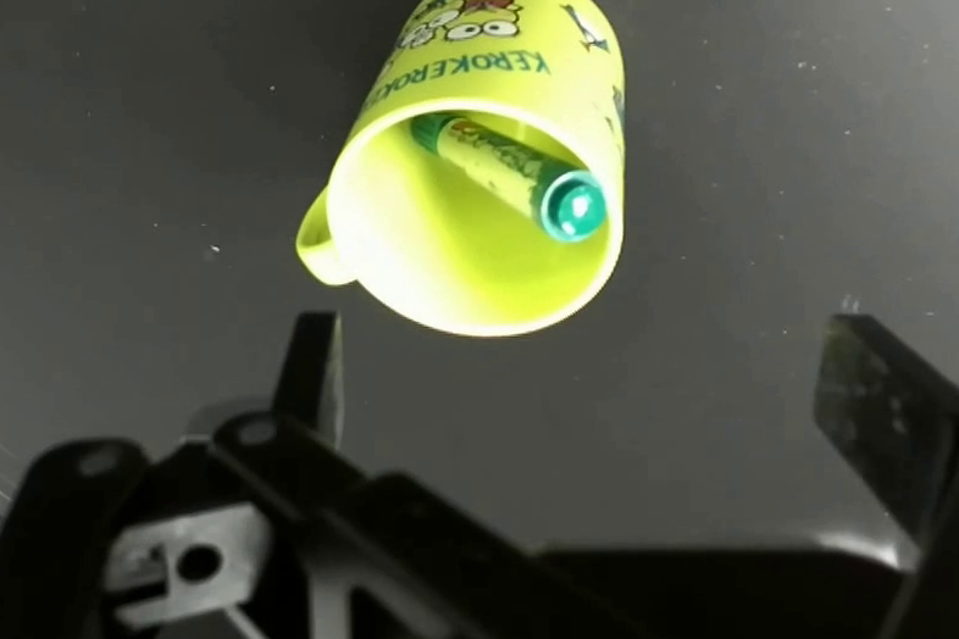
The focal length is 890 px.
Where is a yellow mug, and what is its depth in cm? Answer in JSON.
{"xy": [486, 60], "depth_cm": 25.4}
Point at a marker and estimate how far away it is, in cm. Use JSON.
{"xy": [500, 167], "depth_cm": 26.3}
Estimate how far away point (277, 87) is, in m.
0.36
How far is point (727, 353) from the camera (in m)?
0.40
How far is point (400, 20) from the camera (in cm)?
32.9
